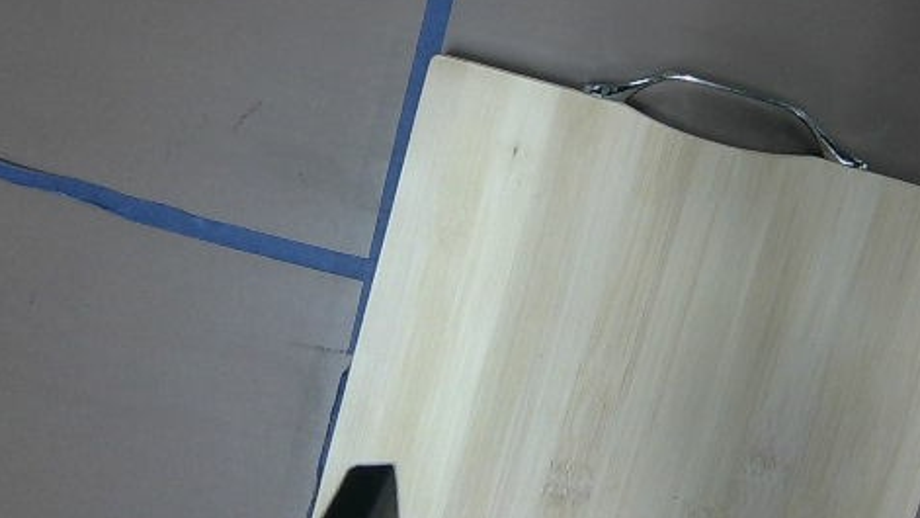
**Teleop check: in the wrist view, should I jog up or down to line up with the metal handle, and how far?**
Up: 6.3 cm.

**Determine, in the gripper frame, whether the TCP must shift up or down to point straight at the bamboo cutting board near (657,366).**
Down.

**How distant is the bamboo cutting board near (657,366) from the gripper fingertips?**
21.0 cm.

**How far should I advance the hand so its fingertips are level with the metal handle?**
21.9 cm.

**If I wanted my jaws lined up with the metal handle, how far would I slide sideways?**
Left: 1.0 cm.

